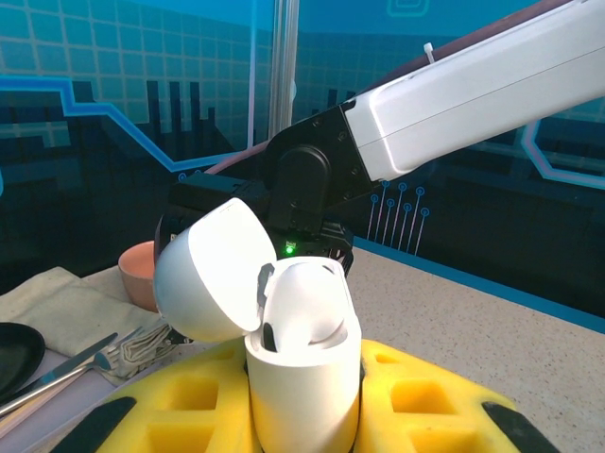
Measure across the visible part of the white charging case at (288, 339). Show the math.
Real size ≈ 4.7 cm
Endpoints: (199, 220), (356, 429)
Size in pixels = √((356 - 199)² + (429 - 220)²) = 261 px
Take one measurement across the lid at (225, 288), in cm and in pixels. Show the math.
Real size ≈ 2.1 cm
Endpoints: (183, 230), (255, 330)
Size in pixels = √((255 - 183)² + (330 - 230)²) = 123 px
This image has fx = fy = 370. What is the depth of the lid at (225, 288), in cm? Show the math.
Depth = focal length · real size / size in pixels = 370 · 2.1 / 123 = 6.3 cm
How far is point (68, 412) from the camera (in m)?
0.350
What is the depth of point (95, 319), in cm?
45.0
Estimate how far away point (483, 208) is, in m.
0.665
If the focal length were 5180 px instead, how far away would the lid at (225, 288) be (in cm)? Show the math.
Depth = focal length · real size / size in pixels = 5180 · 2.1 / 123 = 88.4 cm
